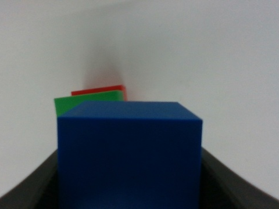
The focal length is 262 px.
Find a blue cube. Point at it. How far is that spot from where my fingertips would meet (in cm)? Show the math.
Where the fingertips would meet: at (130, 176), depth ≈ 11.9 cm
Blue cube: at (129, 154), depth ≈ 10.1 cm
Forward = object depth - fingertip depth = 10.1 - 11.9 = -1.8 cm
Right of the fingertips ≈ -0.1 cm
Down from the fingertips ≈ -1.3 cm
Total distance = sqrt(forward^2 + right^2 + down^2) = sqrt((-1.8)^2 + (-0.1)^2 + (-1.3)^2) = 2.2 cm
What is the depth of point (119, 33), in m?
0.287
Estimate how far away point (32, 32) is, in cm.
29.2
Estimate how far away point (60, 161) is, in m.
0.100
